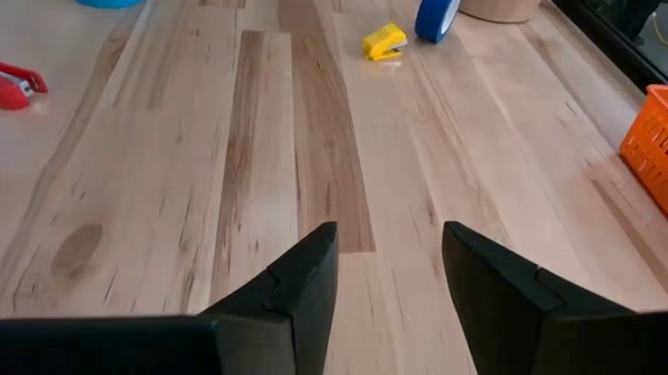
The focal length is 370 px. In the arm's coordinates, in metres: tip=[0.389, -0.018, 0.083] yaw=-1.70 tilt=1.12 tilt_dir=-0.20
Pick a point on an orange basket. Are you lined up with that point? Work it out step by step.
Orange basket: pixel (667, 155)
Going straight down, the gripper lands at: (359, 342)
Error right in the image: about 0.221 m
Error up in the image: about 0.129 m
Image right, in the arm's axes = (cos(yaw), sin(yaw)) = (cos(-1.70), sin(-1.70)) = (-0.129, -0.992)
Image up, in the arm's axes = (-sin(yaw), cos(yaw)) = (0.992, -0.129)
Move = error right * image right + error up * image up = 0.221 * (-0.129, -0.992) + 0.129 * (0.992, -0.129) = (0.099, -0.236) m
Goal = tip + move = (0.389, -0.018) + (0.099, -0.236) = (0.488, -0.254) m
Length of the move = sqrt(0.099^2 + (-0.236)^2) = 0.256 m
Lined up (within 0.02 m)? 0.256 >= 0.02, so no
